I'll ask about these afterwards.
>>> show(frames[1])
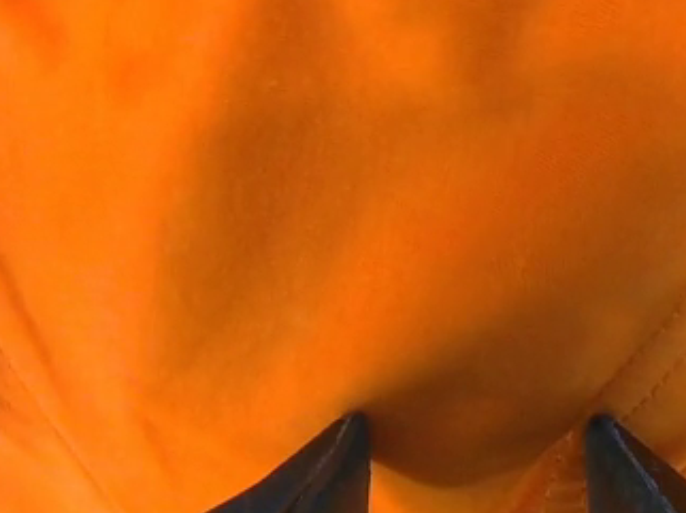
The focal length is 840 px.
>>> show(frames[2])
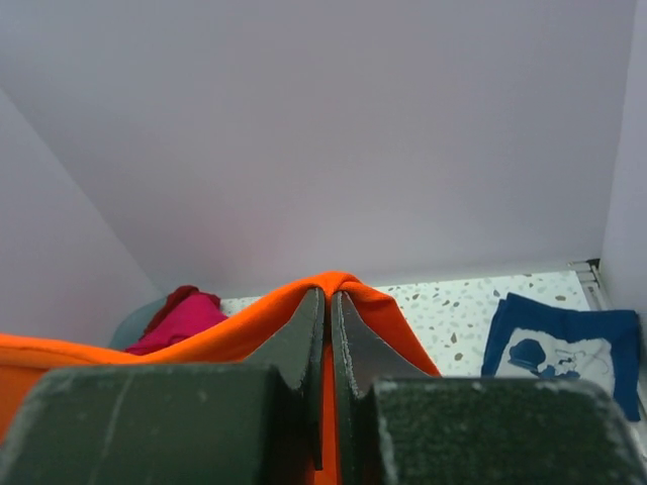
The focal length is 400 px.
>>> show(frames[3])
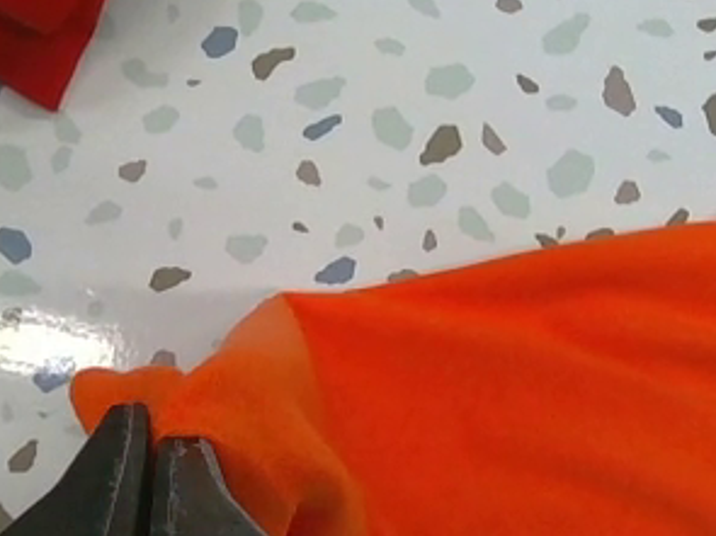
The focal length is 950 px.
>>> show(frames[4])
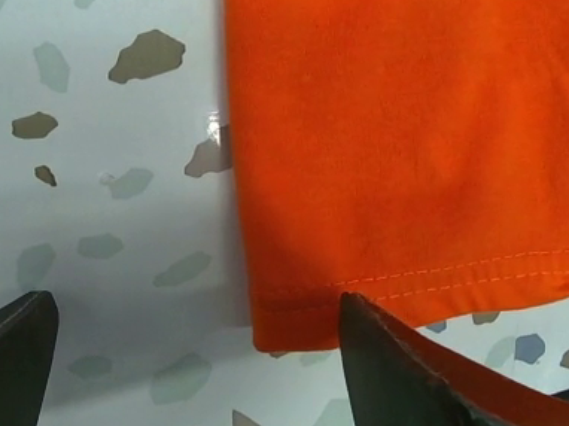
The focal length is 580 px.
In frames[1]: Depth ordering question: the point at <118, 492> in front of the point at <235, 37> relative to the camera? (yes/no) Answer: no
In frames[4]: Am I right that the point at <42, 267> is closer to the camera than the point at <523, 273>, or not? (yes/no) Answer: yes
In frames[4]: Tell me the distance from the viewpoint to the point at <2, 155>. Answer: 13.1 centimeters
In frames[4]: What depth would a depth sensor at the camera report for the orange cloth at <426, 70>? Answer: 15.6 centimeters
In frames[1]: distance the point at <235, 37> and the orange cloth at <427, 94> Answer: 2.8 centimeters
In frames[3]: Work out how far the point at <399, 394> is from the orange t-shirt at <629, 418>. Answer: 7.8 centimeters
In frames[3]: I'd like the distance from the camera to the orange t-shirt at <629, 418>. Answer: 33.7 centimeters
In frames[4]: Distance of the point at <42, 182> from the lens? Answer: 13.6 centimeters
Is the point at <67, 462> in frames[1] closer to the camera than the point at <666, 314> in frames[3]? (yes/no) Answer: yes
